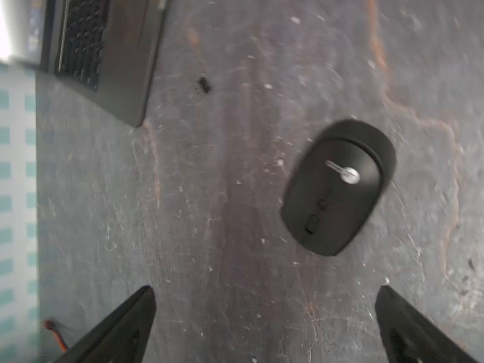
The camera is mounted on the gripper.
[request] Moving the laptop only sideways to close the gap with the mouse, does it go left or right?
[reply] right
[request] If the mouse is nudged a bit to the right in the camera view, does the horizontal gap between it and the laptop shrink?
[reply] no
[request] Suppose a laser rangefinder on the camera measures both. Which reflection returns sooner, the mouse or the laptop?
[reply] the mouse
[request] Does the laptop fail to be farther from the camera than the mouse?
[reply] no
[request] In top-left-origin pixel coordinates, would checking whether the y of the laptop exceeds the y of the mouse return true?
[reply] no
